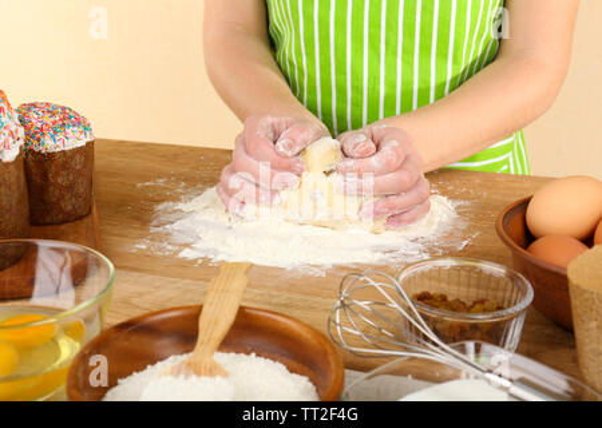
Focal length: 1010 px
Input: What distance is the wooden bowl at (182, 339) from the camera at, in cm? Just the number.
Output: 78.3
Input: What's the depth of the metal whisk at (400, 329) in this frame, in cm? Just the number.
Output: 85.4
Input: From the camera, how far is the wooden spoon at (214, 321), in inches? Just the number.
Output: 30.4
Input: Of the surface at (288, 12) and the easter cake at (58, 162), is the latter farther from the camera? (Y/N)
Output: N
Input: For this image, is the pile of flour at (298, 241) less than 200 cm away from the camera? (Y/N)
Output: Y
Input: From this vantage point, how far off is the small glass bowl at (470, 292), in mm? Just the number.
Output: 895
